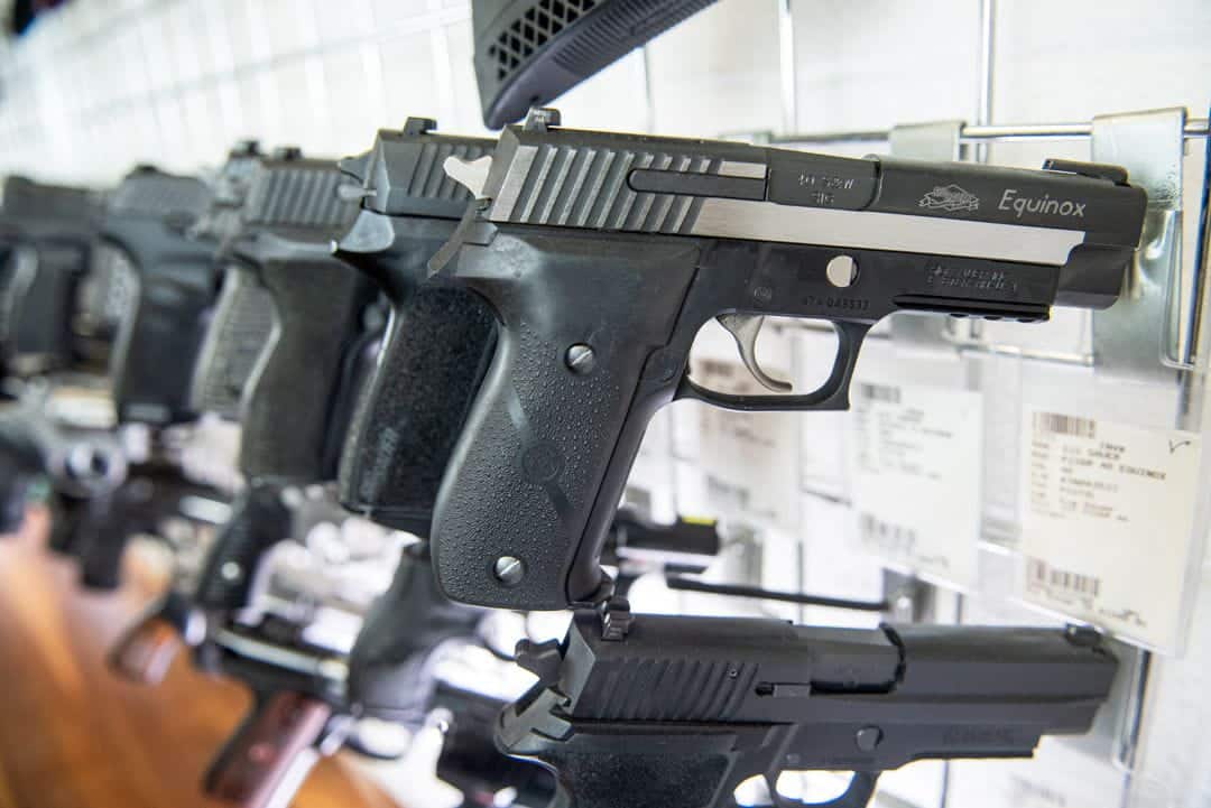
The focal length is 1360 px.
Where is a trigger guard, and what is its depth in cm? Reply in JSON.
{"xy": [802, 400], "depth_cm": 39.0}
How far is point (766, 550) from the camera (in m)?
0.513
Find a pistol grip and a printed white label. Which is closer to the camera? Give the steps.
Pistol grip: at (553, 414), depth ~ 37.7 cm
Printed white label: at (917, 477), depth ~ 43.7 cm
Comparison: 37.7 < 43.7
Closer to the camera: pistol grip
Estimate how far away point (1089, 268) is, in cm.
37.5
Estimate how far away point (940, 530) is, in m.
0.432
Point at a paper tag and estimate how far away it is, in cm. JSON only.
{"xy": [1107, 521], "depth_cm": 39.3}
